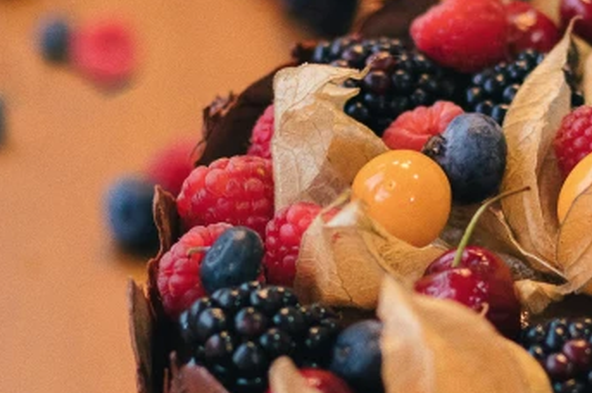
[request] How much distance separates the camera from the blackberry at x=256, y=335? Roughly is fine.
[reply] 386 millimeters.
